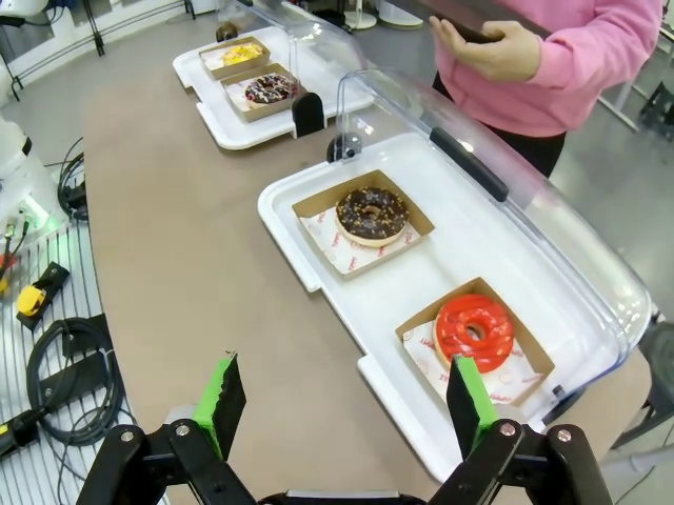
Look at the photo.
From the camera's view, would pushing the red glazed donut seen at (476,312) on its right side make it slide toward the nut donut seen at (373,216)?
Answer: yes
Taking error as where the robot ended minus where it should be, in image x increasing rightward: if it should be at the nut donut seen at (373,216) but ended at the red glazed donut seen at (476,312), is the error negative or positive?
Answer: positive
If the image were displayed upside down on a monitor, which of the red glazed donut seen at (476,312) or the nut donut seen at (373,216) would a viewer see further down the screen?
Answer: the nut donut
